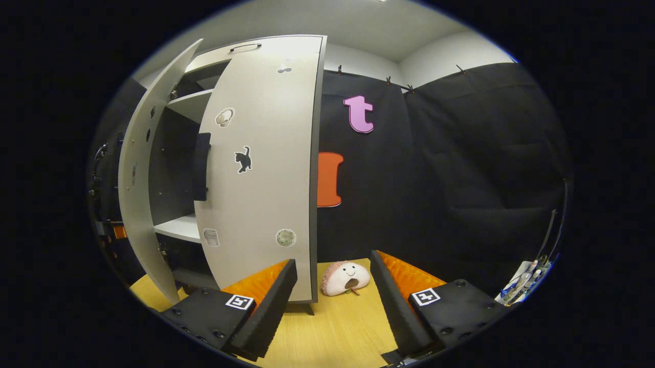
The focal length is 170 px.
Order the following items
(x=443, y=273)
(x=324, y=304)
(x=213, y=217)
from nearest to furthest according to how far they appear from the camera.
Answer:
1. (x=213, y=217)
2. (x=324, y=304)
3. (x=443, y=273)

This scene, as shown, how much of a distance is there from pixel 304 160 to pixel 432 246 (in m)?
1.003

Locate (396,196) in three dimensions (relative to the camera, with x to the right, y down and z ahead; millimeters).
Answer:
(427, 55, 959)

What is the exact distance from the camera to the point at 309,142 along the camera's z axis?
0.340 meters

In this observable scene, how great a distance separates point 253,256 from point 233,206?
136 millimetres

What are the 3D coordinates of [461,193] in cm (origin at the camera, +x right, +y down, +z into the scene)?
(76.9, 3.4, 71.0)

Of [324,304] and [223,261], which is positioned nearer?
[223,261]

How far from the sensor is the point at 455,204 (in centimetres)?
74.2

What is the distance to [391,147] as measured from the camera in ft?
3.125

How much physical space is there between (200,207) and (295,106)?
0.335 m

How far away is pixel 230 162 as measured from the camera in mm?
293

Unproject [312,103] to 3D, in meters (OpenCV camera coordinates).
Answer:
(-0.035, -0.226, 0.337)

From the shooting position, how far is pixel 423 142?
3.102ft

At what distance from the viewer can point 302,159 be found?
0.338 m

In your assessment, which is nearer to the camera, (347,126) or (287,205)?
(287,205)

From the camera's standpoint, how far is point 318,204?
863 mm

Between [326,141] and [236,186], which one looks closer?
[236,186]

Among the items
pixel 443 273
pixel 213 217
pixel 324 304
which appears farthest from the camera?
pixel 443 273

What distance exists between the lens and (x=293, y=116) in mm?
326

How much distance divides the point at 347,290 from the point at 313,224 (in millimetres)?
465

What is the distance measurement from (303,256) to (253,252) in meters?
0.117

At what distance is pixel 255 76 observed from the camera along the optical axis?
0.293 meters

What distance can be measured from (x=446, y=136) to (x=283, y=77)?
98.8cm
